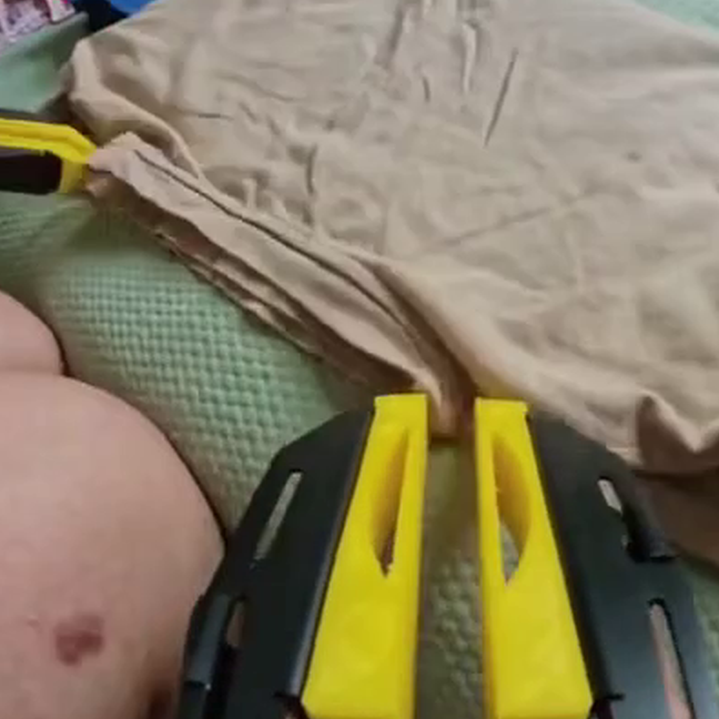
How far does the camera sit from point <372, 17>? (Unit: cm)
It's about 29.7 centimeters away.
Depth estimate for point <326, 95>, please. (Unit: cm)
It's about 26.0 centimeters away.
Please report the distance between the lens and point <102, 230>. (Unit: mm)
Roughly 250 millimeters from the viewpoint.
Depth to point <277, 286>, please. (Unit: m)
Point <277, 286> sits about 0.192 meters away.
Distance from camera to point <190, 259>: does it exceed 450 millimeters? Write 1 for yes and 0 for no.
0
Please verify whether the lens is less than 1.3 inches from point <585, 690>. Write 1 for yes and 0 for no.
0
